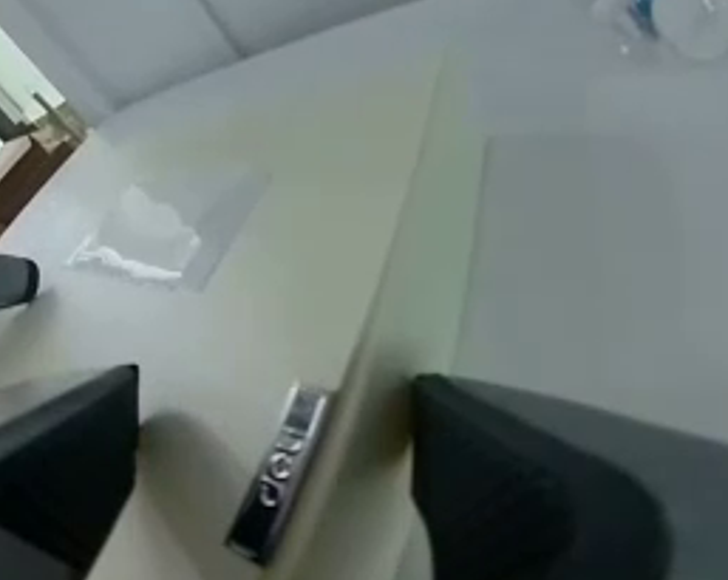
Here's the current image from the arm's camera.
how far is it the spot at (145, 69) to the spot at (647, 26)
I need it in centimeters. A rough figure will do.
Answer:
62 cm
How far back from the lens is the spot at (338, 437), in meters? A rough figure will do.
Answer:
0.09 m
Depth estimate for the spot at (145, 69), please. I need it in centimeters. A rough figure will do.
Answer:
52 cm
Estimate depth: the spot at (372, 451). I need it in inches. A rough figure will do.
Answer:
4 in
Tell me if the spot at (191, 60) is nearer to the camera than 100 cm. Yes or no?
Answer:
yes
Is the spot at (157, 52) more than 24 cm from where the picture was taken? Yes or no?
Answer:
yes
